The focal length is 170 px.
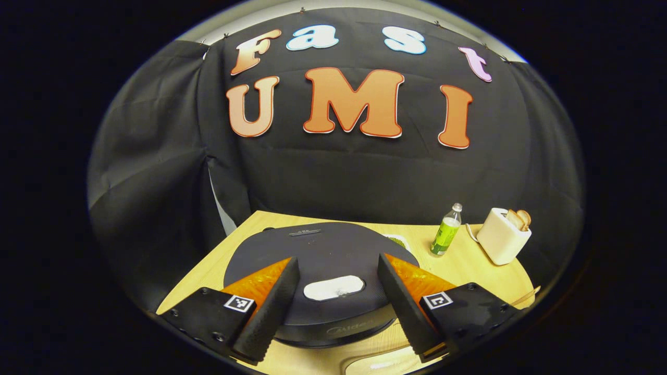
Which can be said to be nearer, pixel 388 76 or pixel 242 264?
pixel 242 264

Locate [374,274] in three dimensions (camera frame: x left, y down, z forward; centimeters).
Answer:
(-4.1, 9.7, 14.6)

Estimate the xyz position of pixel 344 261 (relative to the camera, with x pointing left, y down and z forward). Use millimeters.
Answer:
(-11, 91, 173)

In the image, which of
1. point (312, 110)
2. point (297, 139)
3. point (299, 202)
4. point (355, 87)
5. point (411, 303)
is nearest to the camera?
point (411, 303)

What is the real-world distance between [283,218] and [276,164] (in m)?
0.283

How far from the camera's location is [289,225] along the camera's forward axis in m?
0.687

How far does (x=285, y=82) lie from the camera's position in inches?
21.10

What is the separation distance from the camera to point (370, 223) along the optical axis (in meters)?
0.757

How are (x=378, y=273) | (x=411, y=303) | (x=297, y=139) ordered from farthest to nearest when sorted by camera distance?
(x=297, y=139), (x=378, y=273), (x=411, y=303)

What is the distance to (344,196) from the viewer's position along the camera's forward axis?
2.367 ft

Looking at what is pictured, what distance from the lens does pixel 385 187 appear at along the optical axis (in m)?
0.668

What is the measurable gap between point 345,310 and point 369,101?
65.9 cm

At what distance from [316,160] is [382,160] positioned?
0.269 metres

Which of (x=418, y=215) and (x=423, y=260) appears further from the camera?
(x=418, y=215)

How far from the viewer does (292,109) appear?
1.934 ft

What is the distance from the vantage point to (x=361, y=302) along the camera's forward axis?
0.355ft

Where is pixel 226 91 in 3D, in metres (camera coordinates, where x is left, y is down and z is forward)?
(0.564, -0.592, 0.581)

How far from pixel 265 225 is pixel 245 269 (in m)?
0.565

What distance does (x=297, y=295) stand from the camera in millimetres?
118

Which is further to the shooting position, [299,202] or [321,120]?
[299,202]

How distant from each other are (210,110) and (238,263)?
0.985 m

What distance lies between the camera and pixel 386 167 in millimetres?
632

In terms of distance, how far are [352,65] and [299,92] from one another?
24.8 cm
